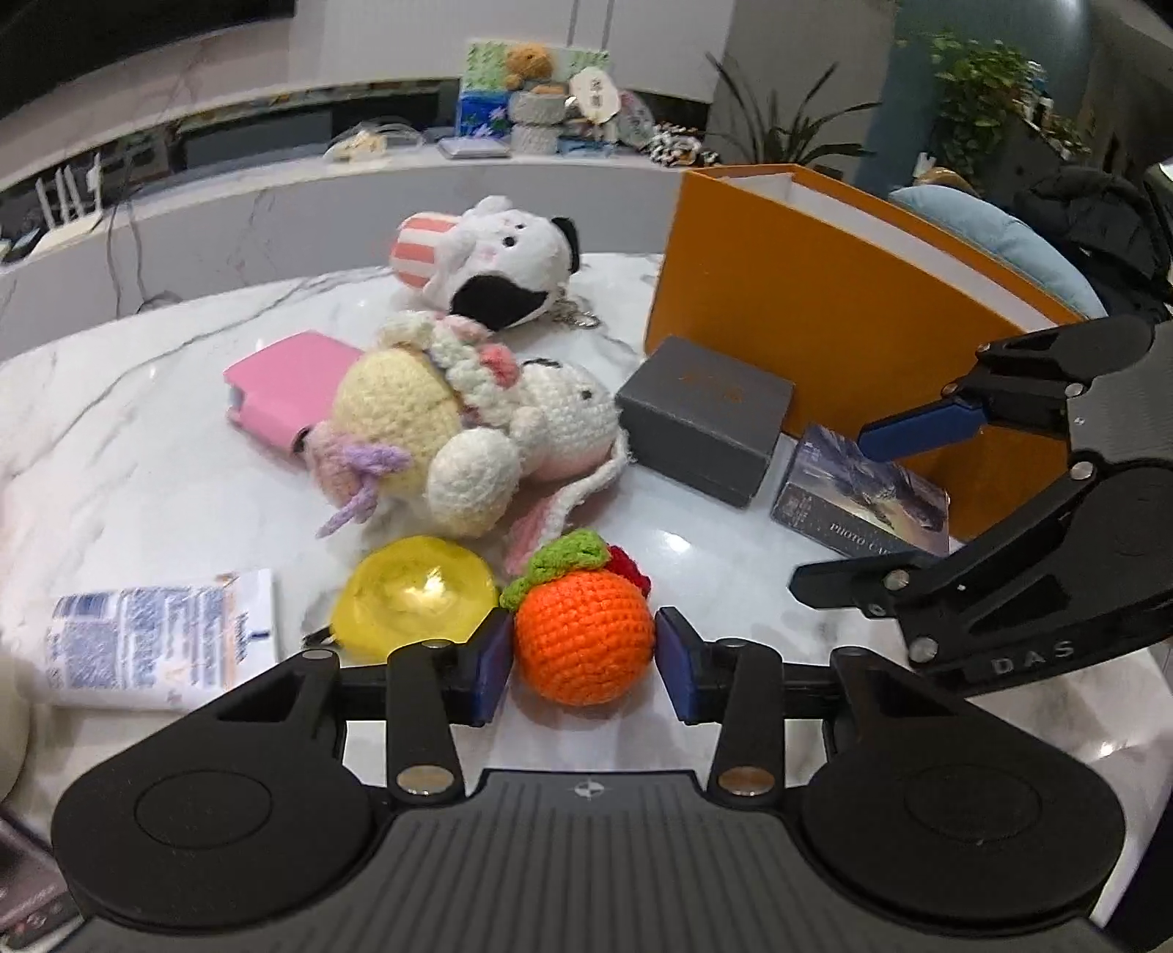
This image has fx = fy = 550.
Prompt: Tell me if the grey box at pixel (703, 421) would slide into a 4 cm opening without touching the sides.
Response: no

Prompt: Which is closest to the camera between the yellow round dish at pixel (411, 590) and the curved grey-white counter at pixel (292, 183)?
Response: The yellow round dish, it seems.

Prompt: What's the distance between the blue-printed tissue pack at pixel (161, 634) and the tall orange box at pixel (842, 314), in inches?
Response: roughly 12.4 in

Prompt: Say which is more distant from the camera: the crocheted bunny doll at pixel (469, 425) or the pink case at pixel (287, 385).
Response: It's the pink case.

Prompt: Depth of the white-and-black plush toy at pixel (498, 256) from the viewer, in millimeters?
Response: Its depth is about 281 mm.

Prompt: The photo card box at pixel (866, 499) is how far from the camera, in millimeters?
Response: Its depth is about 227 mm.

